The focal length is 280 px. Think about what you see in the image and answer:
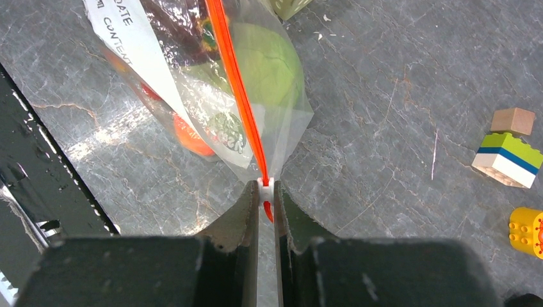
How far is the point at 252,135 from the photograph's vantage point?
0.136 meters

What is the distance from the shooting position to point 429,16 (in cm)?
36.7

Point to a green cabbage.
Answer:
(271, 64)

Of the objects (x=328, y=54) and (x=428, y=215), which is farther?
(x=428, y=215)

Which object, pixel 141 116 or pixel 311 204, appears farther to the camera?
pixel 311 204

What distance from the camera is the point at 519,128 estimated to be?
0.356 meters

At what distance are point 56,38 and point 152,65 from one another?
0.831ft

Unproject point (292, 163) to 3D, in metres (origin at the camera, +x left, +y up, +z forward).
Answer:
(-0.027, -0.011, 0.344)

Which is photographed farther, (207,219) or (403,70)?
(403,70)

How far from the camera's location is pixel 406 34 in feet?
1.192

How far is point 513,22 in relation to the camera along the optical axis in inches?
15.18

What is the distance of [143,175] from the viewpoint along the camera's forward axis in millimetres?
320

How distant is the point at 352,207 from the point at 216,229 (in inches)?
11.91

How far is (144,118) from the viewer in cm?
31.9

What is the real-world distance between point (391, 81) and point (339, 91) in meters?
0.074

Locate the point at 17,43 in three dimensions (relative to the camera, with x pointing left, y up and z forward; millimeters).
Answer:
(275, 121, 299)

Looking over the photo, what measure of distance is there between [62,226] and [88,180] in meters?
0.058

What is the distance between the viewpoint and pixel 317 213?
0.350 meters
